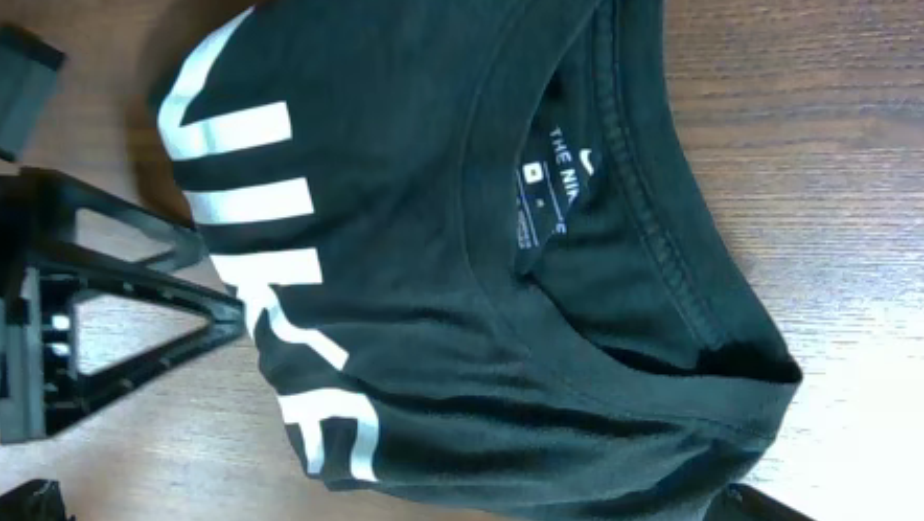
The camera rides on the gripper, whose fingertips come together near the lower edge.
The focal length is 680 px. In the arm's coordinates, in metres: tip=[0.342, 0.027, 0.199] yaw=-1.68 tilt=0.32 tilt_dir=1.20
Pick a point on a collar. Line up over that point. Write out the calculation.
Collar: pixel (561, 208)
Spot straight below the gripper: (531, 207)
Gap right in the picture ≈ 0.011 m
Gap up in the picture ≈ -0.001 m
Picture right, in the arm's axes = (cos(yaw), sin(yaw)) = (cos(-1.68), sin(-1.68)) = (-0.109, -0.994)
Picture up, in the arm's axes = (-sin(yaw), cos(yaw)) = (0.994, -0.109)
Move = gap right * picture right + gap up * picture up = 0.011 * (-0.109, -0.994) + (-0.001) * (0.994, -0.109) = (-0.002, -0.011) m
New position = tip + move = (0.342, 0.027) + (-0.002, -0.011) = (0.340, 0.016) m
Length of the move = sqrt((-0.002)^2 + (-0.011)^2) = 0.011 m
Lined up before moving (within 0.02 m)? 0.011 < 0.02, so yes
